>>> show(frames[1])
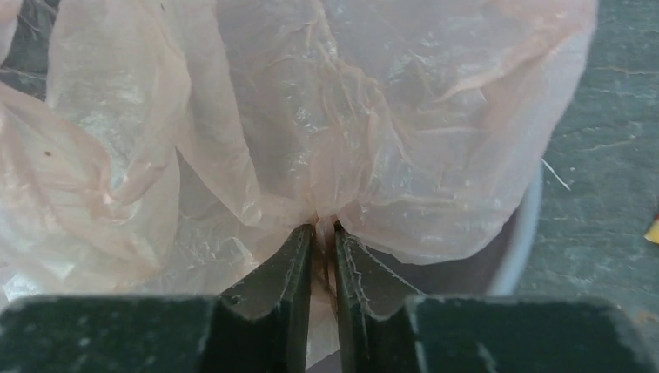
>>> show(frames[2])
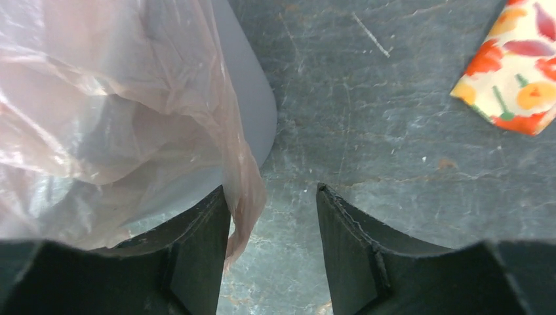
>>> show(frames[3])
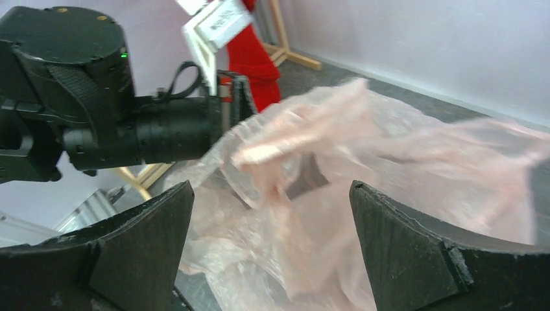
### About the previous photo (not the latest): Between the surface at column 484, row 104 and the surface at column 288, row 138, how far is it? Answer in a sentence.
The 3D distance between the surface at column 288, row 138 and the surface at column 484, row 104 comes to 20.1 cm.

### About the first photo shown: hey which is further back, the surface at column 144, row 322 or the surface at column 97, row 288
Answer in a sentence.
When the surface at column 144, row 322 and the surface at column 97, row 288 are compared by camera distance, the farther is the surface at column 97, row 288.

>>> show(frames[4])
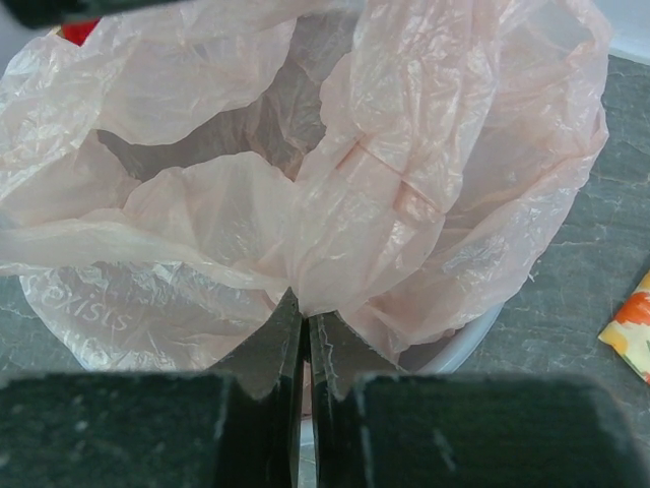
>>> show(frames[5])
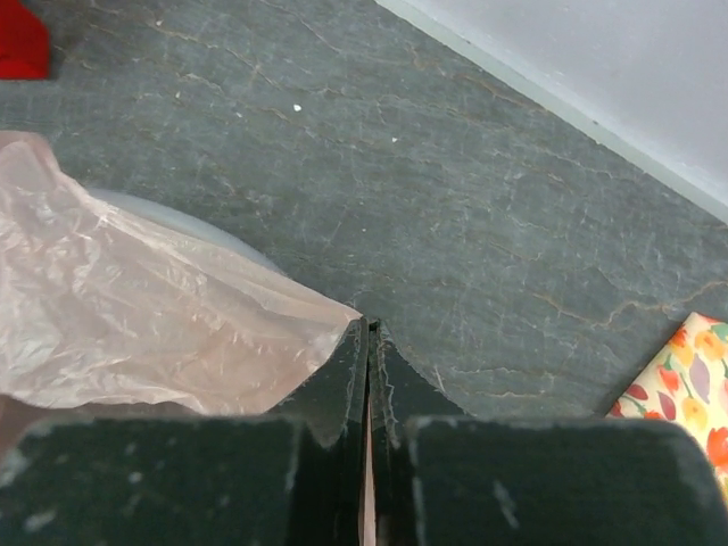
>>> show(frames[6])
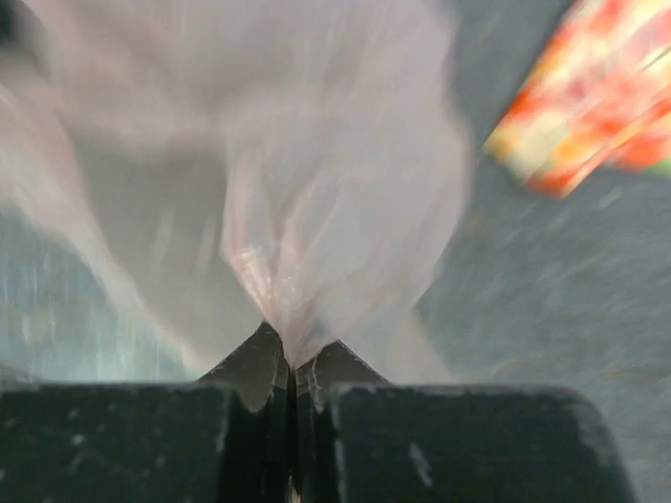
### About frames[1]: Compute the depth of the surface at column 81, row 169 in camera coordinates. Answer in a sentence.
The range from the camera to the surface at column 81, row 169 is 12.0 cm.

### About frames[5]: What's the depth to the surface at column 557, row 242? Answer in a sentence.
Measured from the camera, the surface at column 557, row 242 is 47.4 cm away.

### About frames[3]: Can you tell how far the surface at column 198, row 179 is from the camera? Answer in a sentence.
The camera's distance to the surface at column 198, row 179 comes out to 21.7 cm.

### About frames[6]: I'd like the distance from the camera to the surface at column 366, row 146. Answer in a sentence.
The estimated depth of the surface at column 366, row 146 from the camera is 40.9 cm.

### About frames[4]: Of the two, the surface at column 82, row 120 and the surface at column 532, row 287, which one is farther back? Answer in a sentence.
Between the surface at column 82, row 120 and the surface at column 532, row 287, the object deeper in the scene is the surface at column 532, row 287.

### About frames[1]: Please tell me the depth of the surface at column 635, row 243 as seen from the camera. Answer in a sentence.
The z-distance from the camera to the surface at column 635, row 243 is 36.8 cm.

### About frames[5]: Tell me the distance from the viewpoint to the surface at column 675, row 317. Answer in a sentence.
Seen from the camera, the surface at column 675, row 317 lies at a depth of 47.1 cm.

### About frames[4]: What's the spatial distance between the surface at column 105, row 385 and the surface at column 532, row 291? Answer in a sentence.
Taking depth into account, the surface at column 105, row 385 and the surface at column 532, row 291 are 48.4 cm apart.

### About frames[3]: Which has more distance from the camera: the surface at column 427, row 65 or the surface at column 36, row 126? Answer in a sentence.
Between the surface at column 36, row 126 and the surface at column 427, row 65, the one lying at greater depth is the surface at column 427, row 65.

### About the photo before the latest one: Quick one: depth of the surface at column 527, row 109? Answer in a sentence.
From the lens, the surface at column 527, row 109 is about 50.2 cm away.

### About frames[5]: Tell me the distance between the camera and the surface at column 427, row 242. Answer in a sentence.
The image puts the surface at column 427, row 242 at a depth of 45.9 cm.

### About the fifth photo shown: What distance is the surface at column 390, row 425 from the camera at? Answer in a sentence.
The surface at column 390, row 425 appears at a camera distance of 7.3 cm.

